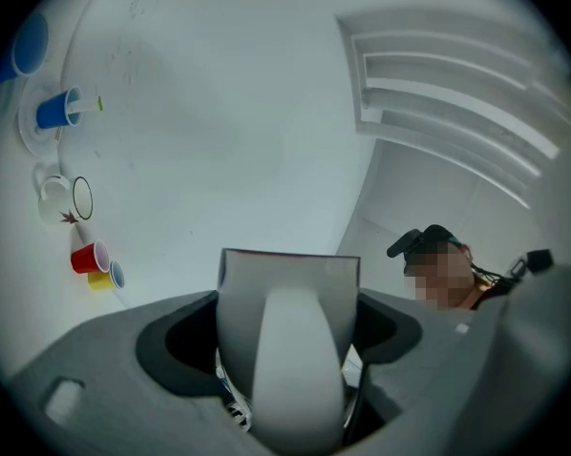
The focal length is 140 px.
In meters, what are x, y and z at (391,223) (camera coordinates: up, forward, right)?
(0.051, 1.845, 1.585)

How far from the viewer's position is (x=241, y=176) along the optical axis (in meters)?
0.433

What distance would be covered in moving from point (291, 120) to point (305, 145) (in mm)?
127

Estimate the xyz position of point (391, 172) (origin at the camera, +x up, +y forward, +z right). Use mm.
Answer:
(782, 1671, 1497)

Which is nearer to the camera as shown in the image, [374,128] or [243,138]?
[243,138]

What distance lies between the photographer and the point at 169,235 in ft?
1.177

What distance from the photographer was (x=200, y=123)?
277mm

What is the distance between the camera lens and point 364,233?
2311 millimetres

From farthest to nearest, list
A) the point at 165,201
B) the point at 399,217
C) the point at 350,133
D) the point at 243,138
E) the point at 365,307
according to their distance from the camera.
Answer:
1. the point at 399,217
2. the point at 350,133
3. the point at 243,138
4. the point at 165,201
5. the point at 365,307

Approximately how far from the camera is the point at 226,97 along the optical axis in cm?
27.9

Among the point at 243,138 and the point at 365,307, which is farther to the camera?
the point at 243,138

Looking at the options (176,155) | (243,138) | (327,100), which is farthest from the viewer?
(327,100)

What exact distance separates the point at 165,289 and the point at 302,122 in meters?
0.815

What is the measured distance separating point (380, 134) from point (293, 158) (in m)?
0.635

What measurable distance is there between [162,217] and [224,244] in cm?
24.0

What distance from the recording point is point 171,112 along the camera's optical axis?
8.61 inches

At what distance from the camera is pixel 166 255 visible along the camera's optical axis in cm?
37.6

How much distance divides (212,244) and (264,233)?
0.231 m

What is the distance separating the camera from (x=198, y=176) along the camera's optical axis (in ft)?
1.132

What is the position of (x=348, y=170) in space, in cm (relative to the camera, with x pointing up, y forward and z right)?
(41.6, 93.7, 45.8)

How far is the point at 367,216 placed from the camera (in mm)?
2101

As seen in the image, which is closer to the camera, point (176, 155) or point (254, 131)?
point (176, 155)

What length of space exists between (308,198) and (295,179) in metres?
0.173
